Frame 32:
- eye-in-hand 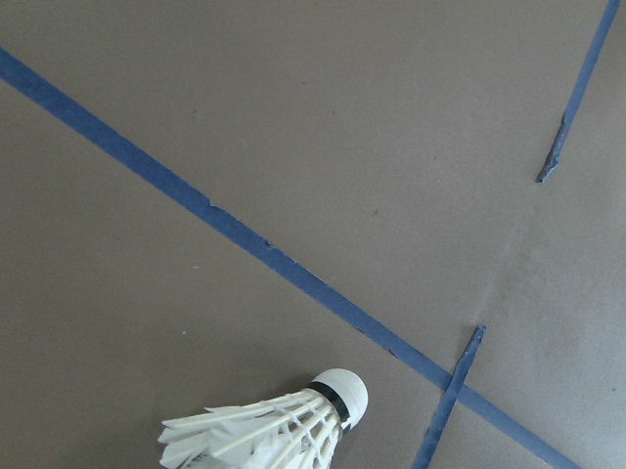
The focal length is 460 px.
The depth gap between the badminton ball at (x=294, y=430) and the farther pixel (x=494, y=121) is 11.1 centimeters.
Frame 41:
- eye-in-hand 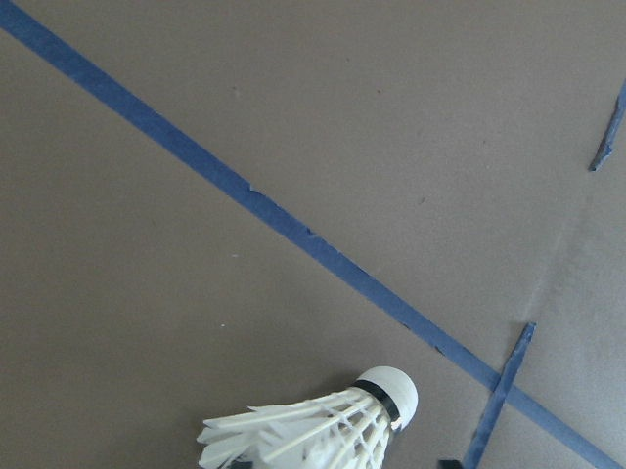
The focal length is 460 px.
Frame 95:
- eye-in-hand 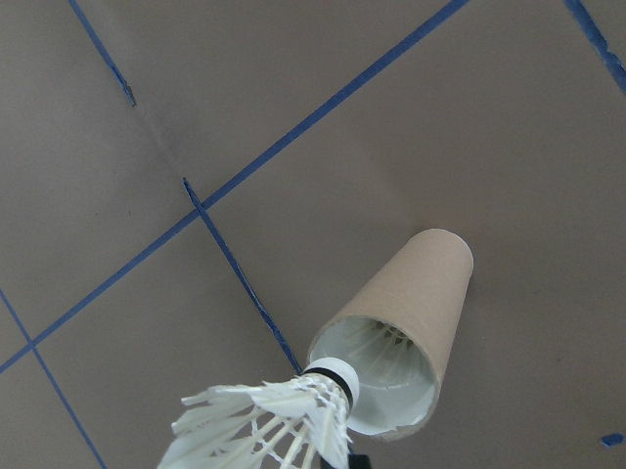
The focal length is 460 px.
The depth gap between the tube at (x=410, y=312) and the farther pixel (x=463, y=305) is 20.2 centimeters.
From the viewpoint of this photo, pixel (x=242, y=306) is 53.0 centimeters away.
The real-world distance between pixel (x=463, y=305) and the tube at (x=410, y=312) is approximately 22.4 centimeters.
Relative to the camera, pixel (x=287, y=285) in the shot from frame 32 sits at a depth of 21.9 centimeters.
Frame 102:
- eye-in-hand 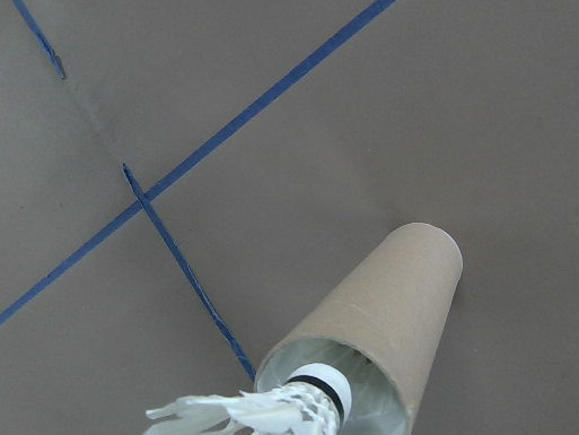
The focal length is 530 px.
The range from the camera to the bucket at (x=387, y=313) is 23.5 centimeters.
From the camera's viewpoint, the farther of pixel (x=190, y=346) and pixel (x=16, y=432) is pixel (x=16, y=432).
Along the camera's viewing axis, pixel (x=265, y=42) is 43.7 centimeters out.
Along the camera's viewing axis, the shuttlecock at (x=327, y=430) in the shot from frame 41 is 15.5 centimeters out.
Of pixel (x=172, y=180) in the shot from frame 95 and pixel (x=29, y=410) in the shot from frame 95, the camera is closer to pixel (x=172, y=180) in the shot from frame 95.
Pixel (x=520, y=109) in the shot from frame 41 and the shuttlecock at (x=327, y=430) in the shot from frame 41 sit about 20.9 centimeters from each other.
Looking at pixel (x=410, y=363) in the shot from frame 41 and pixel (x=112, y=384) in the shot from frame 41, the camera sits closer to pixel (x=112, y=384) in the shot from frame 41.
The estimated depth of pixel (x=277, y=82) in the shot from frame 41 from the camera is 20.0 centimeters.
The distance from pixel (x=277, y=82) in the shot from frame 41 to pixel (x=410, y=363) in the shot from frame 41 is 14.3 centimeters.
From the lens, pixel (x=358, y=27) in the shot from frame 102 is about 40.6 centimeters away.
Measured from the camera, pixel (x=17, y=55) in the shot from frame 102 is 54.3 centimeters away.
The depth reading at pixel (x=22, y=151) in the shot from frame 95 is 62.2 centimeters.
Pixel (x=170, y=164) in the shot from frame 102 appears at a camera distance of 49.5 centimeters.
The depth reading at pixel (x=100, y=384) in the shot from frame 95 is 65.8 centimeters.
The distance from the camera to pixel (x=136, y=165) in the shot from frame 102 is 51.1 centimeters.
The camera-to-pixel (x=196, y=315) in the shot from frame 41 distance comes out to 17.9 centimeters.
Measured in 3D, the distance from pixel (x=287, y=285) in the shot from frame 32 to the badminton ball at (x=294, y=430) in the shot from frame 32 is 6.6 centimeters.
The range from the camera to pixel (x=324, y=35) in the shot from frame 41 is 21.1 centimeters.
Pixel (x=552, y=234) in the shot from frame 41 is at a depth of 26.5 centimeters.
